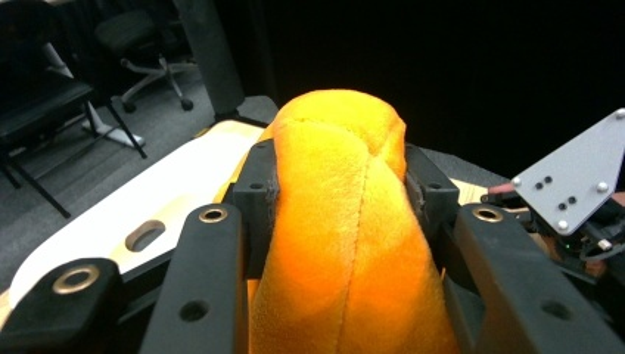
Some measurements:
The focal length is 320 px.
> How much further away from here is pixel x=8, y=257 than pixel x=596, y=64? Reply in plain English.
Depth difference is 61.8 centimetres.
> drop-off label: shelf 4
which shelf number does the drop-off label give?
the label says shelf 4.
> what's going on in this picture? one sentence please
a dark gripper is holding a soft, fuzzy orange item up close, with a pale board, some chairs and a grey carpeted floor behind it.
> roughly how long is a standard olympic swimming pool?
50 metres
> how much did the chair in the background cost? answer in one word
unknown
